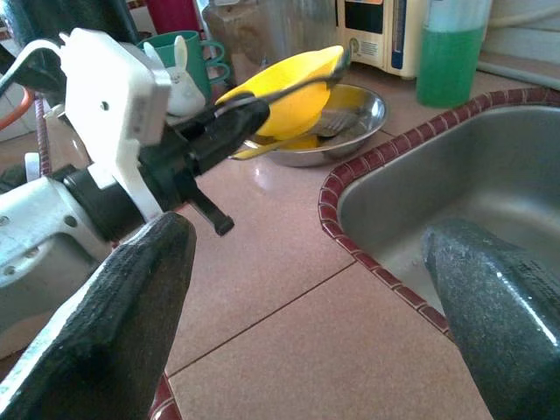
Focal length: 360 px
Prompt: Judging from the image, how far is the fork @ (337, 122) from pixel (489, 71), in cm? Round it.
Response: Roughly 22cm.

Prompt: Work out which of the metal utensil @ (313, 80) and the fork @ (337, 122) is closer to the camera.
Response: The metal utensil.

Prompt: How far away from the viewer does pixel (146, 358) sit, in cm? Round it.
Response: Roughly 7cm.

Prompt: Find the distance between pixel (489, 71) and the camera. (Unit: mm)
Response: Roughly 434mm.

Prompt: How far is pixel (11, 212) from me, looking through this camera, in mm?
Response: Roughly 161mm.

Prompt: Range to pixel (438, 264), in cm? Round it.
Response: Roughly 9cm.

